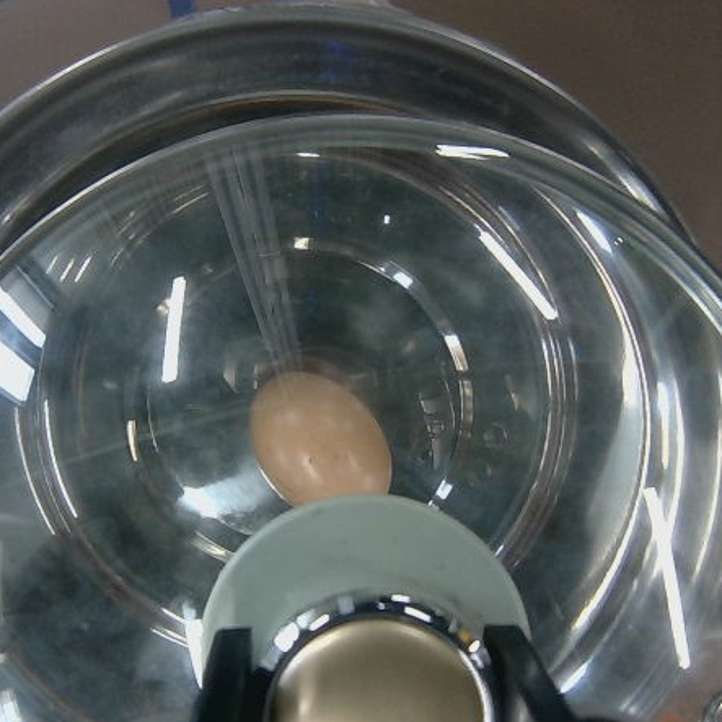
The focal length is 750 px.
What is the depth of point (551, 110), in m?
0.189
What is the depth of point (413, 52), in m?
0.184
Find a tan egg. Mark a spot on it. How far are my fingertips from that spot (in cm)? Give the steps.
Where the fingertips would meet: pixel (367, 669), depth ≈ 16.0 cm
Tan egg: pixel (318, 440), depth ≈ 25.6 cm
Forward = object depth − fingertip depth = 25.6 − 16.0 = 9.6 cm
Right of the fingertips ≈ -1.0 cm
Down from the fingertips ≈ -4.1 cm
Total distance = √(forward² + right² + down²) = √(9.6² + (-1.0)² + (-4.1)²) = 10.5 cm
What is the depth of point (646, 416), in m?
0.222
